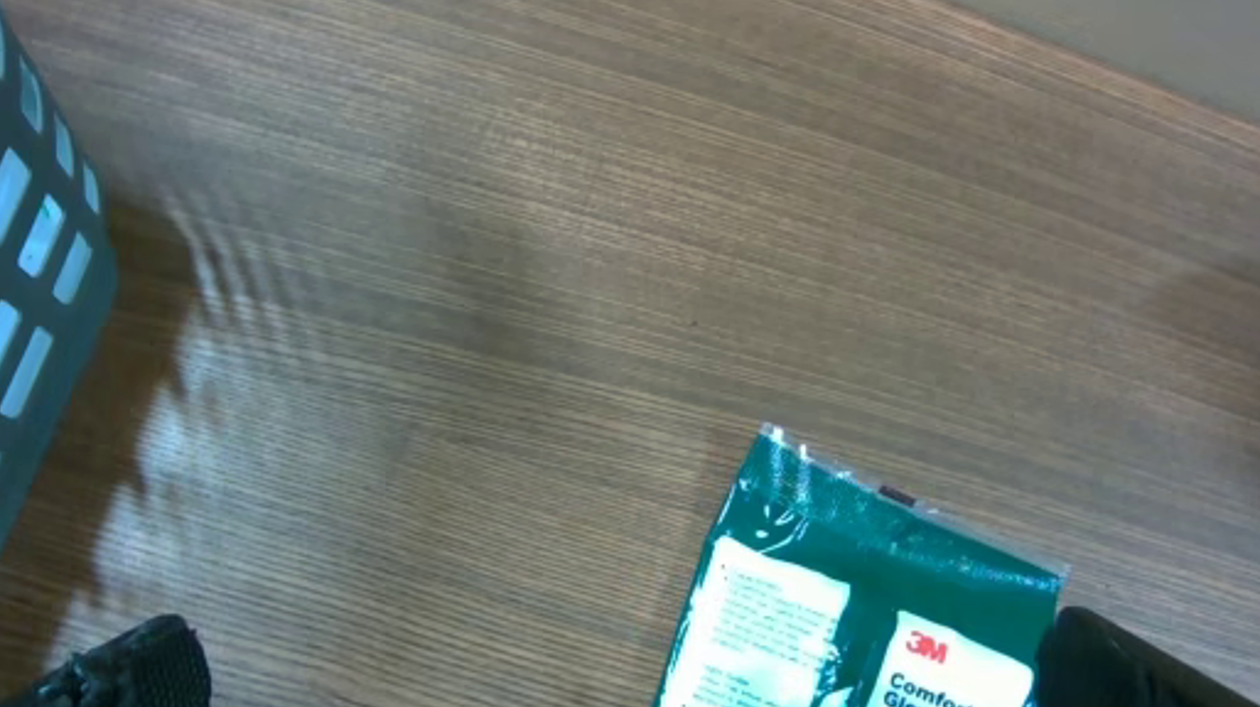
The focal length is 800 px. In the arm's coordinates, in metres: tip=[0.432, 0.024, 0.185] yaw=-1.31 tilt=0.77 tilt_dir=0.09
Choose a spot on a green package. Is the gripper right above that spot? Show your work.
Green package: pixel (843, 703)
Where the gripper would land: (527, 635)
Gap right in the picture ≈ 0.111 m
Gap up in the picture ≈ -0.021 m
Picture right, in the arm's axes = (cos(yaw), sin(yaw)) = (cos(-1.31), sin(-1.31)) = (0.258, -0.966)
Picture up, in the arm's axes = (-sin(yaw), cos(yaw)) = (0.966, 0.258)
Move = gap right × picture right + gap up × picture up = 0.111 × (0.258, -0.966) + (-0.021) × (0.966, 0.258) = (0.008, -0.113) m
Goal = tip + move = (0.432, 0.024) + (0.008, -0.113) = (0.440, -0.089) m
Length of the move = √(0.008² + (-0.113)²) = 0.113 m
Lined up (within 0.02 m)? 0.113 ≥ 0.02, so no
